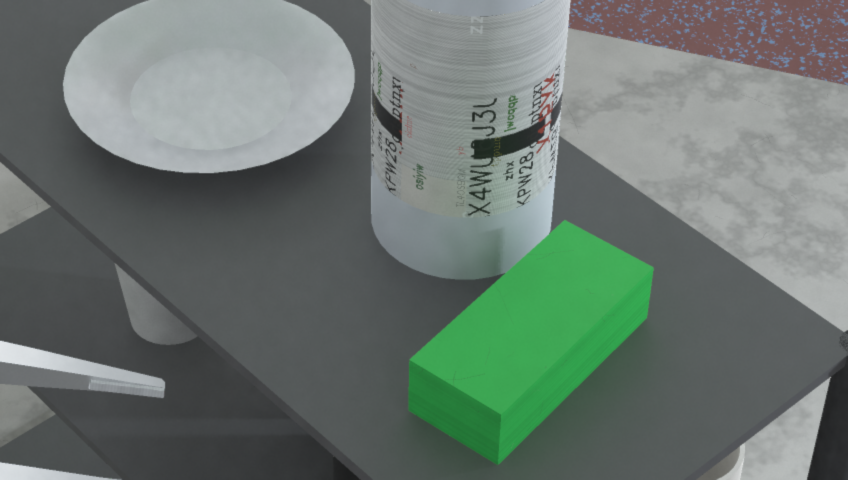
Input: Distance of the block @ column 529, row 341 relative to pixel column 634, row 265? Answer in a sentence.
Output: A straight line from pixel column 634, row 265 to the block @ column 529, row 341 would be 2.7in long.
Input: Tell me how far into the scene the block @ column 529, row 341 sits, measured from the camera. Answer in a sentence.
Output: The camera depth at the block @ column 529, row 341 is 34.7in.
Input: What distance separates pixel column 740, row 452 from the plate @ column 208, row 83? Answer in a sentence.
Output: The 3D distance between pixel column 740, row 452 and the plate @ column 208, row 83 comes to 16.1in.
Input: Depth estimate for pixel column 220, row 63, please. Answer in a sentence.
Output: Along the camera's viewing axis, pixel column 220, row 63 is 41.8in out.
